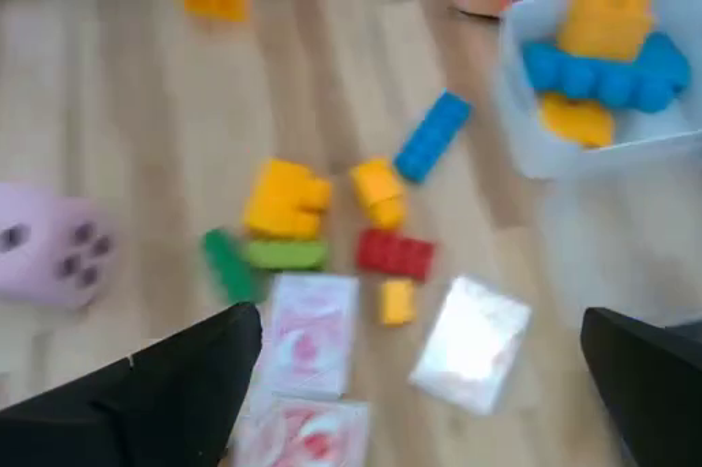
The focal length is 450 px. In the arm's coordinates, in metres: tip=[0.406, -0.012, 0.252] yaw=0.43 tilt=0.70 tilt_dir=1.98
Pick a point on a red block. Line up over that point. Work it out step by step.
Red block: at (395, 256)
Where the gripper would land: (387, 382)
Error right in the image: about 0.006 m
Error up in the image: about 0.099 m
Image right, in the arm's axes = (cos(yaw), sin(yaw)) = (cos(0.43), sin(0.43)) = (0.909, 0.417)
Image up, in the arm's axes = (-sin(yaw), cos(yaw)) = (-0.417, 0.909)
Move = error right * image right + error up * image up = 0.006 * (0.909, 0.417) + 0.099 * (-0.417, 0.909) = (-0.036, 0.092) m
New position = tip + move = (0.406, -0.012) + (-0.036, 0.092) = (0.370, 0.080) m
Distance to move = sqrt((-0.036)^2 + 0.092^2) = 0.099 m
Lined up already (within 0.02 m)? 0.099 >= 0.02, so no
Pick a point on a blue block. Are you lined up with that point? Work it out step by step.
Blue block: at (432, 134)
Where the gripper would land: (387, 382)
Error right in the image: about 0.041 m
Error up in the image: about 0.218 m
Image right, in the arm's axes = (cos(yaw), sin(yaw)) = (cos(0.43), sin(0.43)) = (0.909, 0.417)
Image up, in the arm's axes = (-sin(yaw), cos(yaw)) = (-0.417, 0.909)
Move = error right * image right + error up * image up = 0.041 * (0.909, 0.417) + 0.218 * (-0.417, 0.909) = (-0.054, 0.215) m
New position = tip + move = (0.406, -0.012) + (-0.054, 0.215) = (0.352, 0.203) m
Distance to move = sqrt((-0.054)^2 + 0.215^2) = 0.222 m
Lined up (within 0.02 m)? 0.222 >= 0.02, so no
